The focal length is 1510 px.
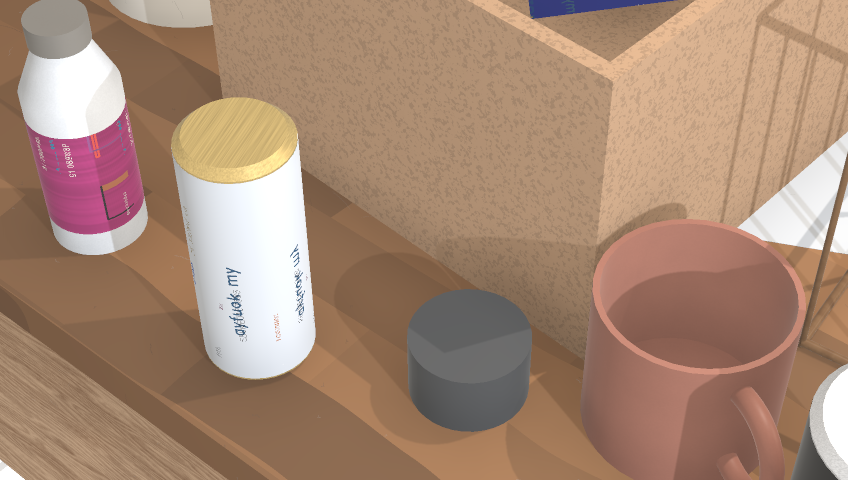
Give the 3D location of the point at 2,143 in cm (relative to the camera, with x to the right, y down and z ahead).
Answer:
(-23.2, -5.3, 82.8)

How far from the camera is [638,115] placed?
62.6 cm

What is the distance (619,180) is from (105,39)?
1.248ft

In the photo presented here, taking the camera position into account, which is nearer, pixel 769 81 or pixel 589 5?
pixel 769 81

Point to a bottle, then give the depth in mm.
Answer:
(80, 132), 710 mm

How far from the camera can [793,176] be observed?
80.1cm

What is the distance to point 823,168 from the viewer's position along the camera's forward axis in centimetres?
80.8

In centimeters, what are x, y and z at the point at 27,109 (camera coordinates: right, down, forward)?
(-18.6, -6.1, 70.8)

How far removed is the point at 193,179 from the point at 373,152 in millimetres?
150

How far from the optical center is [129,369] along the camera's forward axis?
714 millimetres

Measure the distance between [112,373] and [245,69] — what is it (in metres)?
0.181

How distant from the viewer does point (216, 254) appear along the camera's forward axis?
64.7 centimetres

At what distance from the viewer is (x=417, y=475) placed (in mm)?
669

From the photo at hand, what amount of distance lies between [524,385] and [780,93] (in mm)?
191

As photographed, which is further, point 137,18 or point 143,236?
point 137,18

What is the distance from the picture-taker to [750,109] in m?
0.712

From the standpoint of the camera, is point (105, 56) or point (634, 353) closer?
point (634, 353)

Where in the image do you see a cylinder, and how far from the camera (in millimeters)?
(469, 359), 671 millimeters

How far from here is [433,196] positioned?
0.733 m
